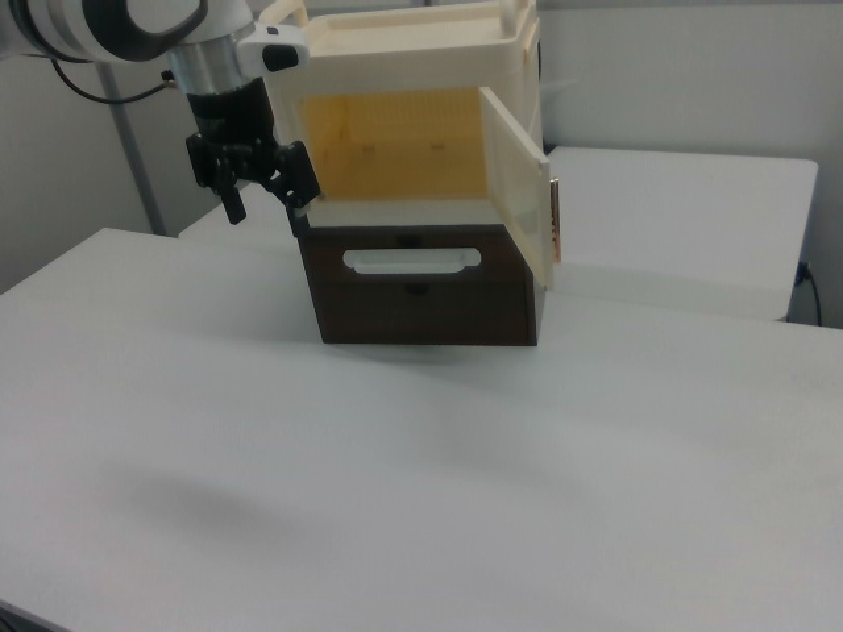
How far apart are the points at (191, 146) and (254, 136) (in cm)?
10.0
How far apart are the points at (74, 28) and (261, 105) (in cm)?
19.0
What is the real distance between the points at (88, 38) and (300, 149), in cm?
22.2
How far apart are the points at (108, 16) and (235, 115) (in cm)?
16.4
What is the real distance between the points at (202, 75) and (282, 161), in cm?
10.8
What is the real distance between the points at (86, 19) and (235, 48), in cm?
14.3
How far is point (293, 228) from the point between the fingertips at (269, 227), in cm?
4.9
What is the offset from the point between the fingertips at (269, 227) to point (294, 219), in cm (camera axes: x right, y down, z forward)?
3.4, -0.4, -4.3
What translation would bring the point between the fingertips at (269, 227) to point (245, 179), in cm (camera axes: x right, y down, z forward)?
-1.6, -4.4, -4.4
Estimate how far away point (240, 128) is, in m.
0.77
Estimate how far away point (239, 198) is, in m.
0.89
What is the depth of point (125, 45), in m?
0.64
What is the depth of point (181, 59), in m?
0.73
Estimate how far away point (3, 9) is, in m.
0.66
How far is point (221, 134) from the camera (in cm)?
77.3
